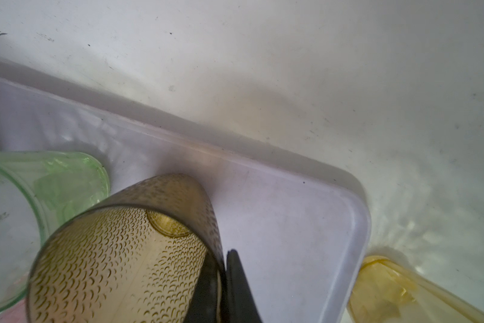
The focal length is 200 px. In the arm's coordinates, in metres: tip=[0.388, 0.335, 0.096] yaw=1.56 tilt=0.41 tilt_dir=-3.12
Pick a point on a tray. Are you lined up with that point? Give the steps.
Tray: at (294, 222)
Spot straight below the gripper: (220, 201)
Gap right in the image ≈ 0.063 m
Gap up in the image ≈ -0.018 m
Image right, in the arm's axes = (cos(yaw), sin(yaw)) = (cos(1.56), sin(1.56)) = (0.011, 1.000)
Image up, in the arm's axes = (-sin(yaw), cos(yaw)) = (-1.000, 0.011)
Move = gap right × image right + gap up × image up = 0.063 × (0.011, 1.000) + (-0.018) × (-1.000, 0.011) = (0.019, 0.063) m
Goal = tip + move = (0.388, 0.335) + (0.019, 0.063) = (0.407, 0.398) m
Distance to move = √(0.019² + 0.063²) = 0.066 m
Lined up (within 0.02 m)? 0.066 ≥ 0.02, so no
